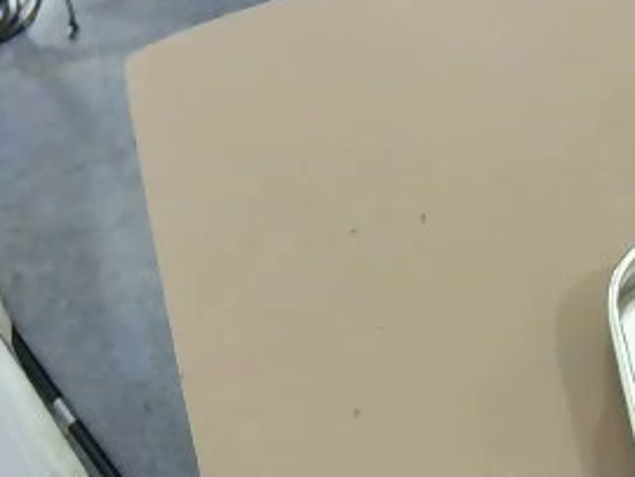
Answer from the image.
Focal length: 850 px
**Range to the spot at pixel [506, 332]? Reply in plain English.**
Looking through the camera, the spot at pixel [506, 332] is about 36.7 centimetres away.

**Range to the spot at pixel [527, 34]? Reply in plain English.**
Looking through the camera, the spot at pixel [527, 34] is about 41.3 centimetres away.

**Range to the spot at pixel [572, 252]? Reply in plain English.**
Looking through the camera, the spot at pixel [572, 252] is about 37.3 centimetres away.

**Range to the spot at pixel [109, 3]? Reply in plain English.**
Looking through the camera, the spot at pixel [109, 3] is about 155.2 centimetres away.

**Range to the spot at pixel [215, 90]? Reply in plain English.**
Looking through the camera, the spot at pixel [215, 90] is about 43.5 centimetres away.

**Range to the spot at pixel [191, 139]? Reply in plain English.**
Looking through the camera, the spot at pixel [191, 139] is about 42.8 centimetres away.

